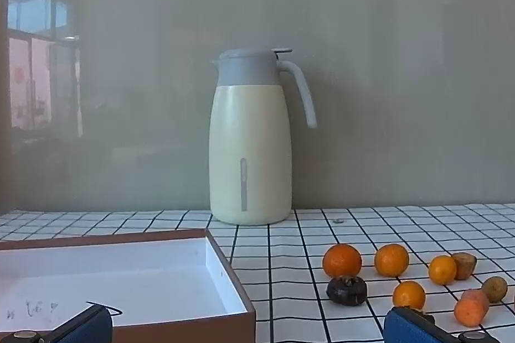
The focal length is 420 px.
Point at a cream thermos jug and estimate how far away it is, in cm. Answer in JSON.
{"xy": [250, 144], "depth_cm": 62.2}
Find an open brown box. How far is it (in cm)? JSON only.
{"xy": [56, 299], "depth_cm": 38.9}
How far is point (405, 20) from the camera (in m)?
0.682
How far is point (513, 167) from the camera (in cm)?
73.4
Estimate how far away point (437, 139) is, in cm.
73.0
